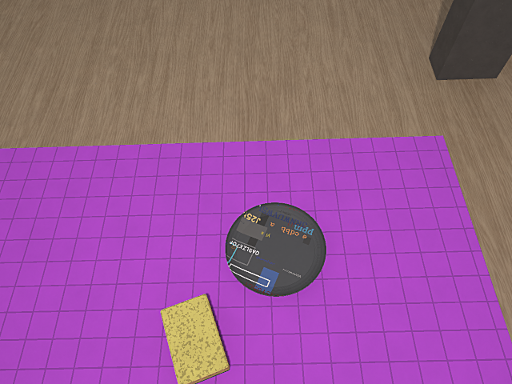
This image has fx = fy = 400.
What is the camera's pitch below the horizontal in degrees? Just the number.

59

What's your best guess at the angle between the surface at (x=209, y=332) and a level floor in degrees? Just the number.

0

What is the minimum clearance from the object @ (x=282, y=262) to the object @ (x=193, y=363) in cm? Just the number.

5.0

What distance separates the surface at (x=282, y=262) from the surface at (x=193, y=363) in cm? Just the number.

19.7

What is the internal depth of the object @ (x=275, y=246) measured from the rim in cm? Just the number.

1.1

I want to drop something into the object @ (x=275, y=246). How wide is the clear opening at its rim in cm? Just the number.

15.7

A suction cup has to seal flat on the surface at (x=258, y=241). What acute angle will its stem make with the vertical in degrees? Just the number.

0

